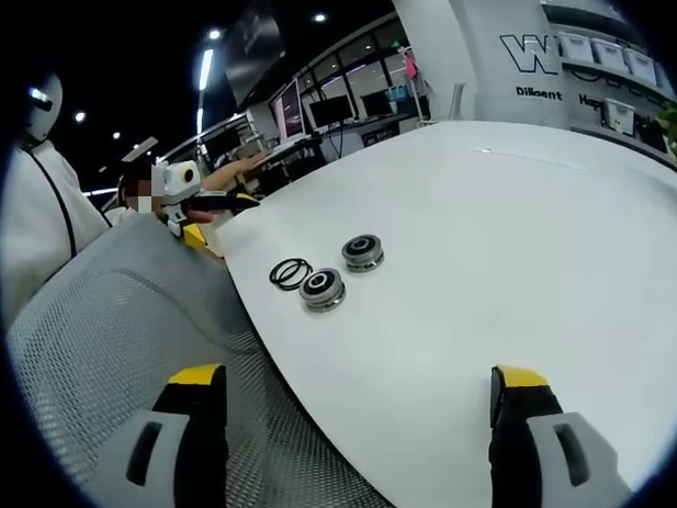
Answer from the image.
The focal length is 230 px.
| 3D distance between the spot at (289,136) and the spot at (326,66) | 414 centimetres |
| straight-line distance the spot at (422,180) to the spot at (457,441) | 39 centimetres |
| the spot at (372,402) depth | 12 centimetres |
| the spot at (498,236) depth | 20 centimetres |
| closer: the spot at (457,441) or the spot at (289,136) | the spot at (457,441) |
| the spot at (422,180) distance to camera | 38 centimetres |
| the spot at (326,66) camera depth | 351 centimetres |
